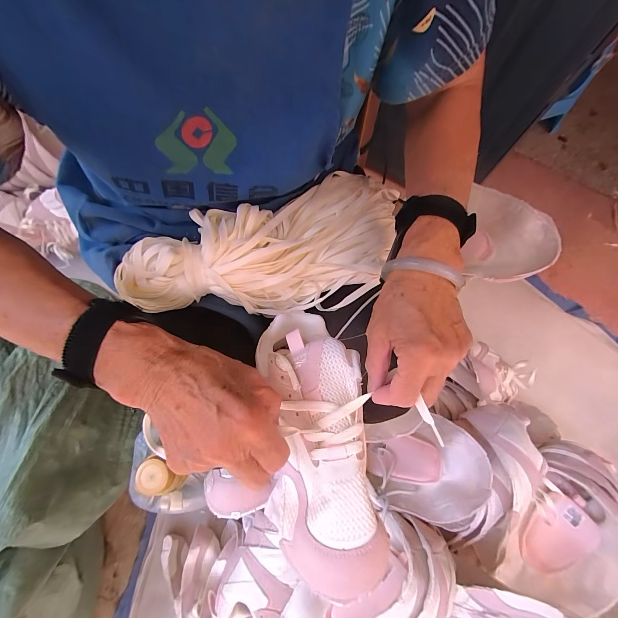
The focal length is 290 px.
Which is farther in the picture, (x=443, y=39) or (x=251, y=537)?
(x=251, y=537)

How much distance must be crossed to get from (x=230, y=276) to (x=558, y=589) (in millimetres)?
678

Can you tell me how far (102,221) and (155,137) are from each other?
0.574 ft

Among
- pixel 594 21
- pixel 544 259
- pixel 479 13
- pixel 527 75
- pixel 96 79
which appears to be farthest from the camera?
pixel 527 75

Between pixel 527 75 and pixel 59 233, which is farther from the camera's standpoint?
pixel 59 233

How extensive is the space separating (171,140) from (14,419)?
521 millimetres

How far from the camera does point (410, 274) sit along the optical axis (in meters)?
0.23

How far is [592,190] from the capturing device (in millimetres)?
908

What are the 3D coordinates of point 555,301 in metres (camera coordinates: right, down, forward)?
(0.655, -0.020, 0.774)

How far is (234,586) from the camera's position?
42.2 cm

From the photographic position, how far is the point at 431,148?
0.860ft

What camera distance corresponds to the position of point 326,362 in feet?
0.89

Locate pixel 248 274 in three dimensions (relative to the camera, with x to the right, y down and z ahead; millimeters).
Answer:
(-64, -36, 309)

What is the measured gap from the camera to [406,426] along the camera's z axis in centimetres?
50.6

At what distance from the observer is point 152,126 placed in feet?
0.73

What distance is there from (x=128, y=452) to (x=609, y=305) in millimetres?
1161

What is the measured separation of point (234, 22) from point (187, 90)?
2.10 inches

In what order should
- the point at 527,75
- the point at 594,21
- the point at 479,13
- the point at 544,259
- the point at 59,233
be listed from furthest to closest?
1. the point at 59,233
2. the point at 527,75
3. the point at 594,21
4. the point at 544,259
5. the point at 479,13

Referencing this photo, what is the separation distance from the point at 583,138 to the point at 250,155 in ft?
4.40

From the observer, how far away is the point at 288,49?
0.670 ft

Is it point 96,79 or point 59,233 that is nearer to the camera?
point 96,79

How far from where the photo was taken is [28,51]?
0.17 meters

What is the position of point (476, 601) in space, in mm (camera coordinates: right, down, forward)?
(203, 354, 352)
